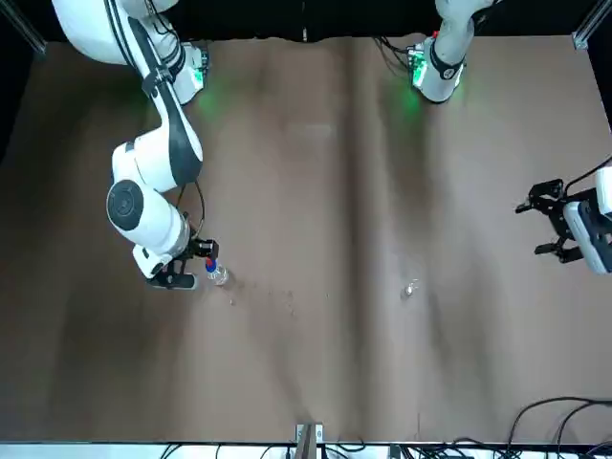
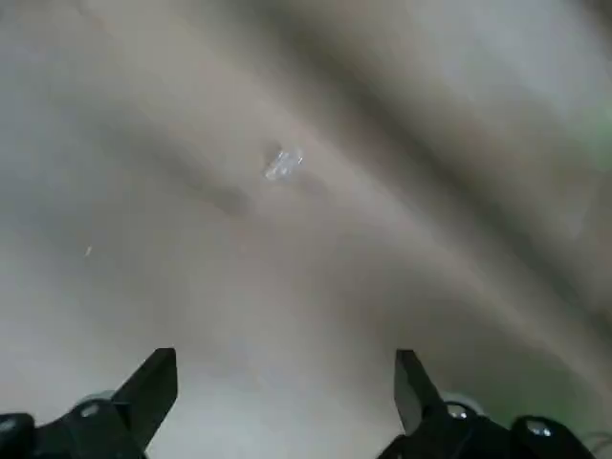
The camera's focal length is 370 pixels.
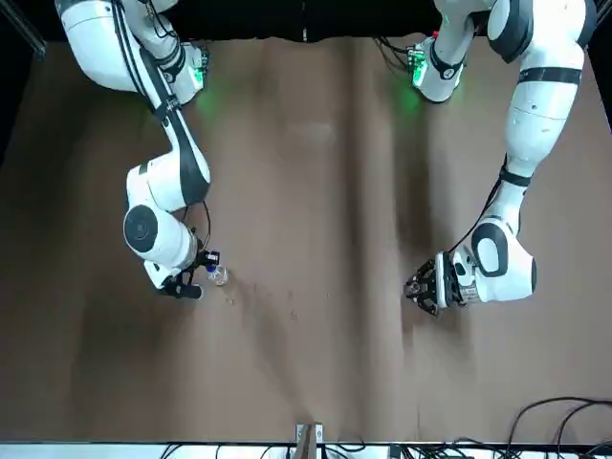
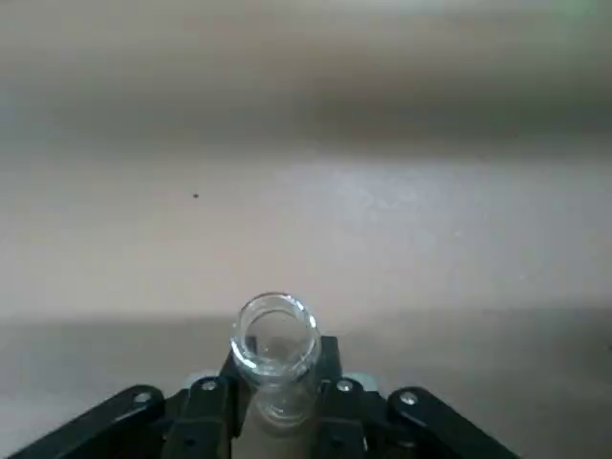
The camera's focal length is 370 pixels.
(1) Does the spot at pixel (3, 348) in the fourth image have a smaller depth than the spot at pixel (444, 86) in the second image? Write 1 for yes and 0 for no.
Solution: 1
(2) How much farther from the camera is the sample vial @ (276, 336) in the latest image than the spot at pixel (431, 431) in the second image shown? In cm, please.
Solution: 5.0 centimeters
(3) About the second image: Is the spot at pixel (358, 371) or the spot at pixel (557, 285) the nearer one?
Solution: the spot at pixel (358, 371)
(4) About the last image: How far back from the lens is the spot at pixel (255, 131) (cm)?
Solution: 25.4 centimeters
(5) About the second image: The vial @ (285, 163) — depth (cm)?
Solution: 50.5 centimeters
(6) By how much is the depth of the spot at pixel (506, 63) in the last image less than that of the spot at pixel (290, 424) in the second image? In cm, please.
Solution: 15.1 centimeters
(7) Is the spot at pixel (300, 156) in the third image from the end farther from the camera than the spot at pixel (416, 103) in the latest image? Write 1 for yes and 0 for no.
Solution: 1
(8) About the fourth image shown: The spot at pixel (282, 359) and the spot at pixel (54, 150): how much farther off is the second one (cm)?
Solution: 11.5 centimeters
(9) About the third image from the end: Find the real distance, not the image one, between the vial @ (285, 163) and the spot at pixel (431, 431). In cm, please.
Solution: 44.5 centimeters
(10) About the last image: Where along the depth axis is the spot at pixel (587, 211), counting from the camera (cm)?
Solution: 22.1 centimeters
